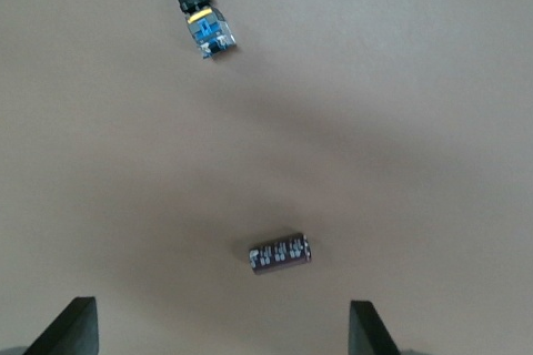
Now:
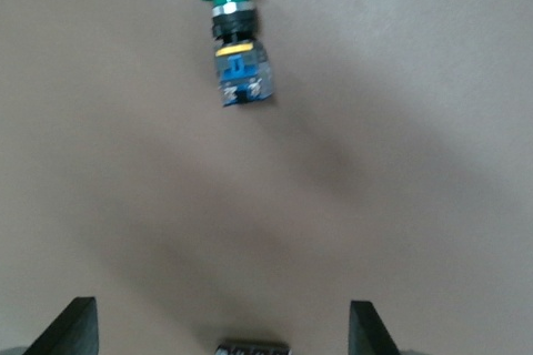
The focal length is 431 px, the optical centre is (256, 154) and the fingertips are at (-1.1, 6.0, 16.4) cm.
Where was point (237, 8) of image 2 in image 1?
out of view
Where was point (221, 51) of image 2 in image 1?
[190, 19]
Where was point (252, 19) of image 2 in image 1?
out of view
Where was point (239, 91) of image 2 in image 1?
[212, 43]
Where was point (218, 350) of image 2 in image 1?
[250, 251]
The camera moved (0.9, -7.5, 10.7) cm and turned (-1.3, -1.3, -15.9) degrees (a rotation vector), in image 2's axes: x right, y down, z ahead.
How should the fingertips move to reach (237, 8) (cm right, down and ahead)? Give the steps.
In image 1: out of view, so can't triangulate
Depth ≈ 27.9 cm
Right of the camera = (x − centre x) × depth / focal length = (237 − 256) × 27.9 / 431 = -1.2 cm
Down from the camera = (y − centre y) × depth / focal length = (8 − 154) × 27.9 / 431 = -9.5 cm
From the fingertips = (right, down, depth) − fingertips = (-1.2, -9.5, 27.9) − (-1.1, 6.0, 16.4) = (-0.1, -15.5, 11.5) cm
Between the fingers? no
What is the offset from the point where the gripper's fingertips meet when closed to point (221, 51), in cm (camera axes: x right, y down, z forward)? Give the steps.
In image 1: (190, 19)
Lens distortion: small
Without the rotation = (190, 19) rotated by (1.3, 1.3, 15.9) degrees = (240, -3)
Disparity in y = -3 − 51 = -54 px
Pixels from centre = -3 − 154 = -157 px
Depth = (focal length × move down − pixels from centre × move ahead) / disparity = (431 × (-7.5) − (-157) × 10.7) / (-54) = (-3232.5 − (-1679.9)) / (-54) = -1552.6 / (-54) = 28.8 cm
Right of the camera = (x − centre x) × depth / focal length = (221 − 256) × 28.8 / 431 = -2.3 cm
Down from the camera = (y − centre y) × depth / focal length = (51 − 154) × 28.8 / 431 = -6.9 cm
From the fingertips = (right, down, depth) − fingertips = (-2.3, -6.9, 28.8) − (-1.1, 6.0, 16.4) = (-1.2, -12.9, 12.4) cm
Between the fingers? no
